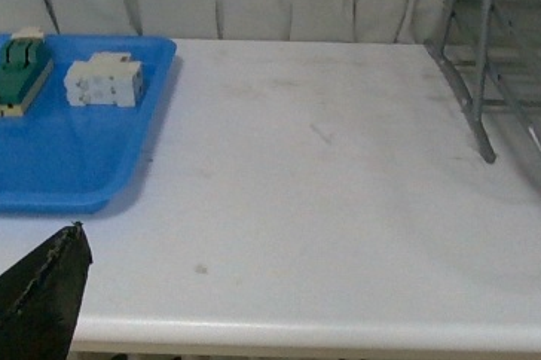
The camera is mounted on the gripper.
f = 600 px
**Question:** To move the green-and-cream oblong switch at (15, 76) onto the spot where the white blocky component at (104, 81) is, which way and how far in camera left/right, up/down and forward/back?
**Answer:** 4.0 in to the right, 0.2 in down and 0.5 in back

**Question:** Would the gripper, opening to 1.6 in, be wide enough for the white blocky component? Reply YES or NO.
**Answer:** NO

